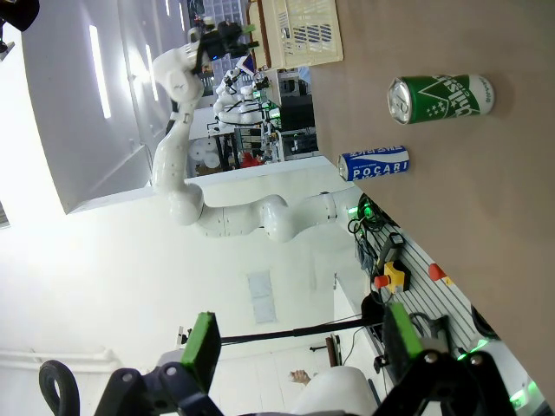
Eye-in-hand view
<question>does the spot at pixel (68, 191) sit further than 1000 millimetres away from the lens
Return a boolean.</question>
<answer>true</answer>
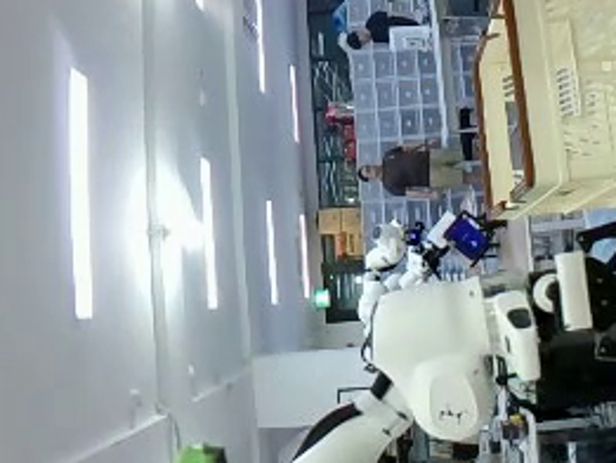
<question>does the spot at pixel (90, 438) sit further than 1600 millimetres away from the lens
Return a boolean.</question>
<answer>true</answer>
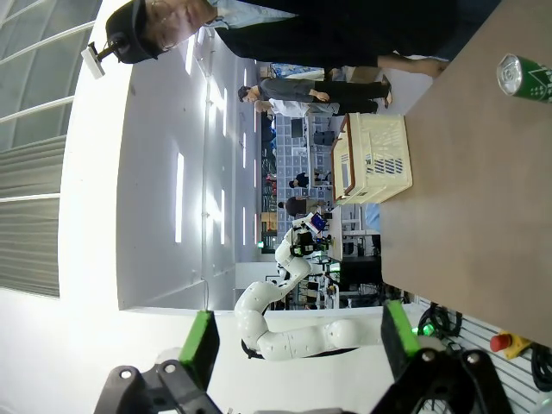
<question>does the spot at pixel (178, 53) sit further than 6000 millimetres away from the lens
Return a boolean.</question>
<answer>false</answer>
